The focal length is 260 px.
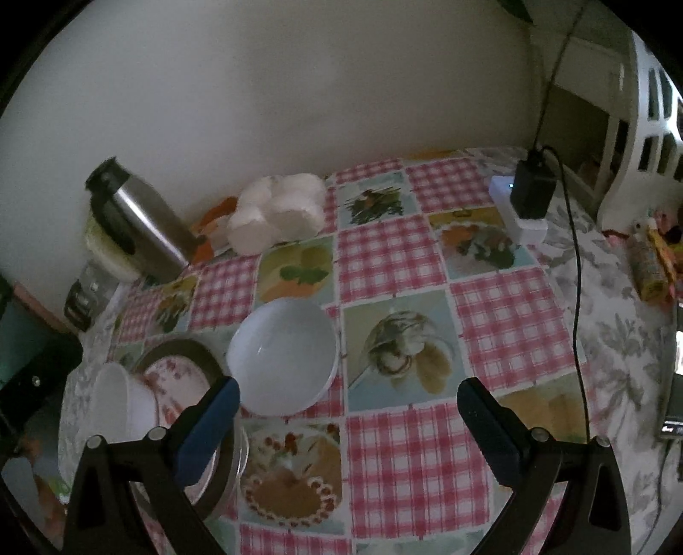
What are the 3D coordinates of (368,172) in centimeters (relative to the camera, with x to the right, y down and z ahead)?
(4.1, -23.2, 43.1)

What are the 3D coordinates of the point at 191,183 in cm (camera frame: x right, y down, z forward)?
(-35.1, -26.8, 48.0)

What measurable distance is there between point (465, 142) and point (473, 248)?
0.311m

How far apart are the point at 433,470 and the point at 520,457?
16.4 centimetres

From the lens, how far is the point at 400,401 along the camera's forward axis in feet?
0.739

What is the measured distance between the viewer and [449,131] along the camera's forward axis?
0.413 meters

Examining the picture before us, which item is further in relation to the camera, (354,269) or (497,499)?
(354,269)

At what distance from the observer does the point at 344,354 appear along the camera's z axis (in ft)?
0.870

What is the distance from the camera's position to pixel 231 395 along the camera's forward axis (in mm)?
98

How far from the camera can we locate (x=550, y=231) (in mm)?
269

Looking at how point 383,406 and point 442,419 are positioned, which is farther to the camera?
point 383,406

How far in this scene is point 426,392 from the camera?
22.3cm

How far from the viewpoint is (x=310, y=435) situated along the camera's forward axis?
0.751 feet

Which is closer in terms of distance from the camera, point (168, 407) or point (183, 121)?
point (168, 407)

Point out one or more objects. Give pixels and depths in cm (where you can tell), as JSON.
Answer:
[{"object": "black charger", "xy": [529, 192], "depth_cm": 22.4}, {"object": "tilted white dish", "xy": [115, 406]}]

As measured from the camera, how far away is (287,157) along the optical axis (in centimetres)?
46.2

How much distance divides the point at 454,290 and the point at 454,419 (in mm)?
135

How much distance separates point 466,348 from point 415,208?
214 mm
